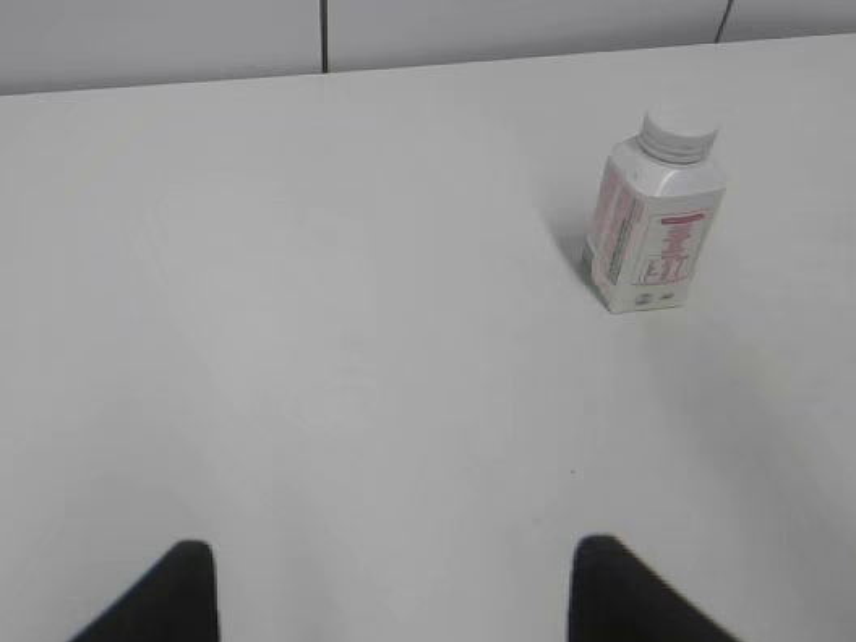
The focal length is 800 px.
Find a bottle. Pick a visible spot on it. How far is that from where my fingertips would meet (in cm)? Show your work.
Where the fingertips would meet: pixel (394, 598), depth ≈ 12.0 cm
Bottle: pixel (649, 239), depth ≈ 43.5 cm
Forward = object depth - fingertip depth = 43.5 - 12.0 = 31.5 cm
Right of the fingertips ≈ 14.5 cm
Down from the fingertips ≈ -10.2 cm
Total distance = √(forward² + right² + down²) = √(31.5² + 14.5² + (-10.2)²) = 36.1 cm
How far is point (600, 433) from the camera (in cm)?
43.2
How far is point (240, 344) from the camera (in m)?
0.477
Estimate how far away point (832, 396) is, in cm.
44.5
